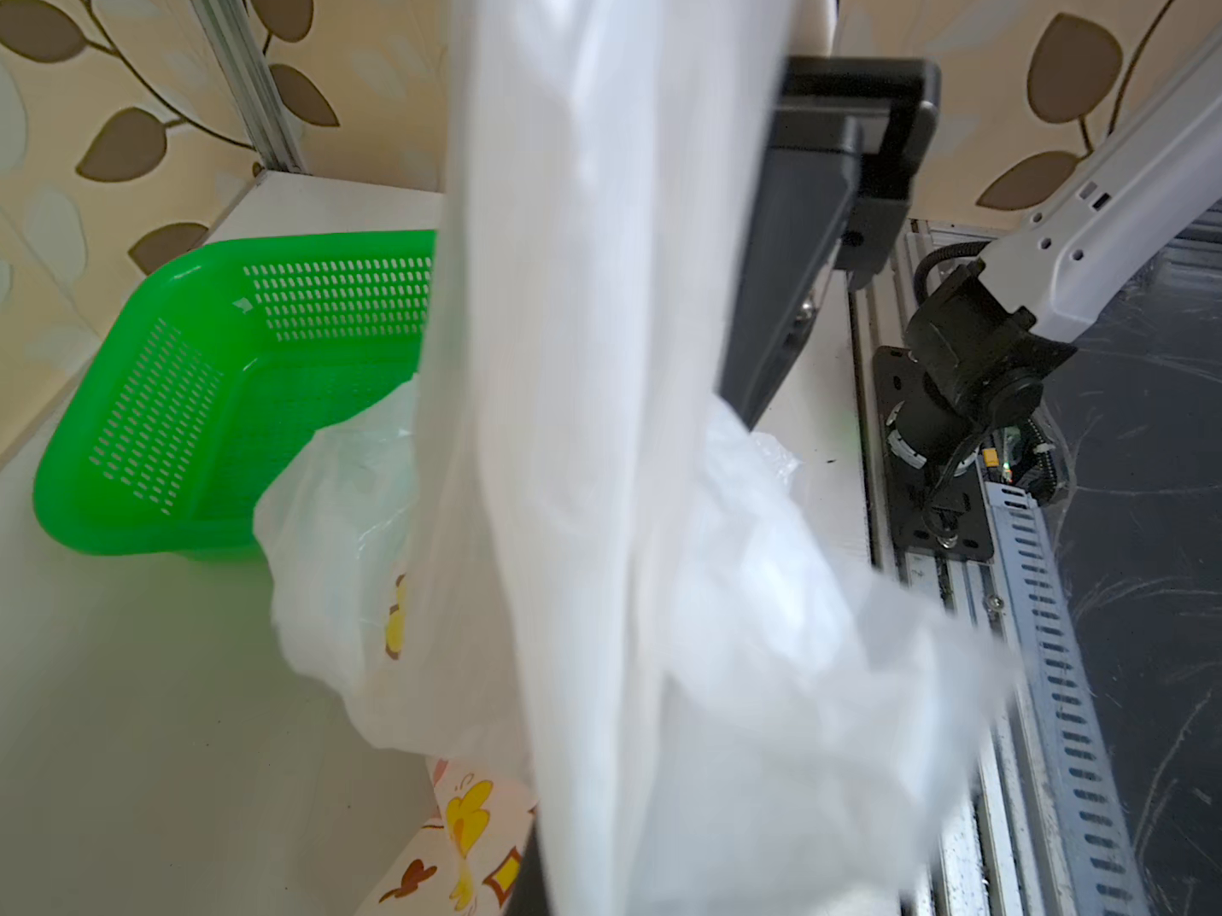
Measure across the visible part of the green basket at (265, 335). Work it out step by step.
True size: about 29.1 cm
Opposite edges: (72, 547), (368, 233)
Size in pixels = sqrt((368 - 72)^2 + (547 - 233)^2) = 432 px
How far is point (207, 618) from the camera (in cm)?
40.1
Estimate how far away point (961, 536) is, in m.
0.427
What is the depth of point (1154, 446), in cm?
48.2
